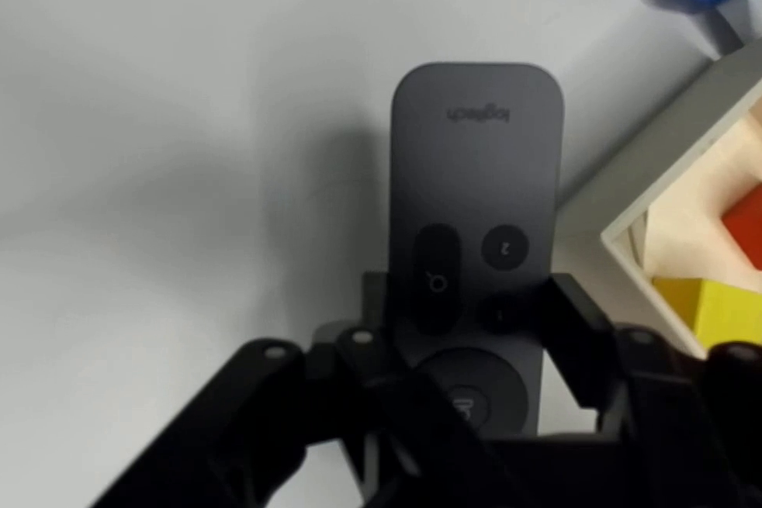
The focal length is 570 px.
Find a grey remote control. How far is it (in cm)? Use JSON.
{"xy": [477, 111], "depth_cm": 15.3}
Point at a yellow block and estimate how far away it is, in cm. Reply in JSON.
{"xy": [722, 310], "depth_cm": 21.5}
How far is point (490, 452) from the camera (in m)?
0.082
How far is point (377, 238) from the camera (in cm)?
22.7
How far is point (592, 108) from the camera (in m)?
0.245
